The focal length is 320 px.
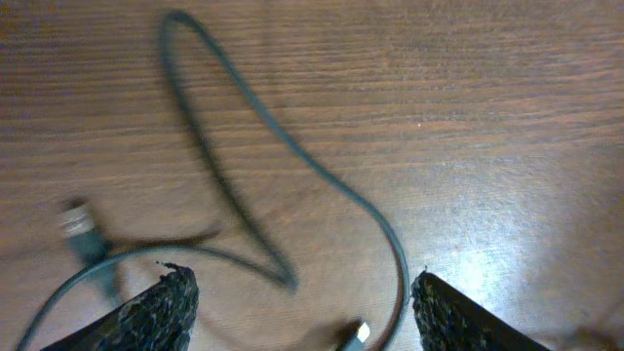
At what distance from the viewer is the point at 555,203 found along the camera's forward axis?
0.183 metres

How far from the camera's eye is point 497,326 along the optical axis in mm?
64

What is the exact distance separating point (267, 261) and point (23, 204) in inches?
4.93

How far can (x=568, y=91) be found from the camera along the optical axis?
0.174 metres

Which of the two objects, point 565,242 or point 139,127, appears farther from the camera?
point 565,242

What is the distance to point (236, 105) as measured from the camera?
159mm

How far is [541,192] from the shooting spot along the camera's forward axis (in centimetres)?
18.1

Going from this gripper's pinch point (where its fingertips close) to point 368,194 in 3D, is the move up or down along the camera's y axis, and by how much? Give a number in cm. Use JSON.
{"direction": "up", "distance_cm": 2.4}

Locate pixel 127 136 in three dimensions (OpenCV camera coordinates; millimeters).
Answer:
(-92, -20, 157)

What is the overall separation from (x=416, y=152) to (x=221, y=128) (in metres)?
0.104

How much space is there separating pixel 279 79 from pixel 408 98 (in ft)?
0.223

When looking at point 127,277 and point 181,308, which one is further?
point 127,277

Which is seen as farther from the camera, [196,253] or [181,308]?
[196,253]

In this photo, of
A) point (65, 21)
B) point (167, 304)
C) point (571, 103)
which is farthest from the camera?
point (571, 103)

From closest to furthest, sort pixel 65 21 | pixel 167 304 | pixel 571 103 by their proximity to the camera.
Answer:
pixel 167 304, pixel 65 21, pixel 571 103

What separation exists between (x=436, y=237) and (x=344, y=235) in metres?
0.053

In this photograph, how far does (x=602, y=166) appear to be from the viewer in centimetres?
18.2

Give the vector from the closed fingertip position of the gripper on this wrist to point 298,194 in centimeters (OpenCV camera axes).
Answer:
(-0.6, -2.4, 7.3)

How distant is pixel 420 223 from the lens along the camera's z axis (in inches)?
6.98

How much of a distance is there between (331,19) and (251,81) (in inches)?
2.01

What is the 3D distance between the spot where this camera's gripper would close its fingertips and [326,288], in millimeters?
88

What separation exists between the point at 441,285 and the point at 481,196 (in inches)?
4.42

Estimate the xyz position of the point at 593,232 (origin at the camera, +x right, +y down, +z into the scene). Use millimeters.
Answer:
(169, 34, 188)

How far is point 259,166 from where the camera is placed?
16.5cm

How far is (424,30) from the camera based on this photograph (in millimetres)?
162

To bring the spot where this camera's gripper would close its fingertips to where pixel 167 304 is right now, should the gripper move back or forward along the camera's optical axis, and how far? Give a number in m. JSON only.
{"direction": "back", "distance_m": 0.017}

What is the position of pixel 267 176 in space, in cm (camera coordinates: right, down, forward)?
(-2.4, 0.1, 16.6)
